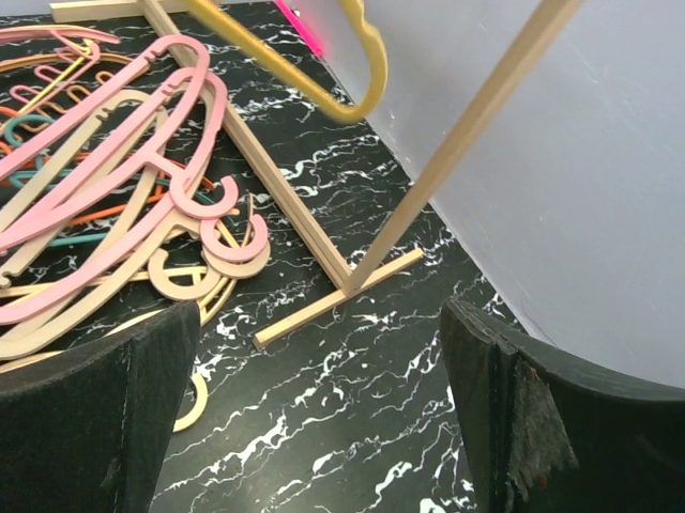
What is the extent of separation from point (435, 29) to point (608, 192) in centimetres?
33.3

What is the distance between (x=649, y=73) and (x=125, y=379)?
53.6 cm

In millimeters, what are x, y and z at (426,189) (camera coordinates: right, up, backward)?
(69, 59, -352)

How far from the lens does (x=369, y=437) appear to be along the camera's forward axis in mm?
479

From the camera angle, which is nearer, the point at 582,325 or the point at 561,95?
the point at 561,95

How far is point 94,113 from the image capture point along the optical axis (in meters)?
0.517

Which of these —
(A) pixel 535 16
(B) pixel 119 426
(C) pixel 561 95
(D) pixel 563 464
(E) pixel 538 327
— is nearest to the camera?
(D) pixel 563 464

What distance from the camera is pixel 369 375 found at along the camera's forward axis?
0.515 metres

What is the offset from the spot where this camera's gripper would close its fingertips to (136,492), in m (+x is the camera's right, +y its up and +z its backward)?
(-0.042, -0.040, 0.048)

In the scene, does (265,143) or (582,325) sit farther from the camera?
(265,143)

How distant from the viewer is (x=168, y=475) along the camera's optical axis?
40.2cm

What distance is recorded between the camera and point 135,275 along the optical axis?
18.12 inches

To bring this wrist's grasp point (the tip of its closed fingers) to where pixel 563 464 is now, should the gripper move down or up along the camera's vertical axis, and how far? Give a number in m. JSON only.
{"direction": "down", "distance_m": 0.018}

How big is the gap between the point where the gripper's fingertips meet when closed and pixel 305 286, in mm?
400

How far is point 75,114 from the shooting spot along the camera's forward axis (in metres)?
0.501

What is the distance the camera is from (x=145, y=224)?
1.538ft

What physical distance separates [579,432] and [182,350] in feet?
0.359

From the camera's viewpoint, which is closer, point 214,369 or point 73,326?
point 73,326

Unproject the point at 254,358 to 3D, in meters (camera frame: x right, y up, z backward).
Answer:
(-0.102, -0.112, -0.482)

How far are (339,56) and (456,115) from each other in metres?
0.286

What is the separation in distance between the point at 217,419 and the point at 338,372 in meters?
0.146

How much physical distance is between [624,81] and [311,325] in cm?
44.1

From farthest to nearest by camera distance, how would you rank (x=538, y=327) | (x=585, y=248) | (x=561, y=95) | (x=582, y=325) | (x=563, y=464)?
1. (x=538, y=327)
2. (x=582, y=325)
3. (x=585, y=248)
4. (x=561, y=95)
5. (x=563, y=464)

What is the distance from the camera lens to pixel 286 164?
2.092ft

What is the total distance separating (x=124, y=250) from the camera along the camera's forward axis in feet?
1.475

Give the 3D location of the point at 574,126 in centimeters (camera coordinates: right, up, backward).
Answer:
(27.5, 15.9, -49.7)

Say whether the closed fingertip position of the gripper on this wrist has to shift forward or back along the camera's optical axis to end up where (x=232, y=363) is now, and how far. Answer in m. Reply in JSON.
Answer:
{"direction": "forward", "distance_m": 0.323}
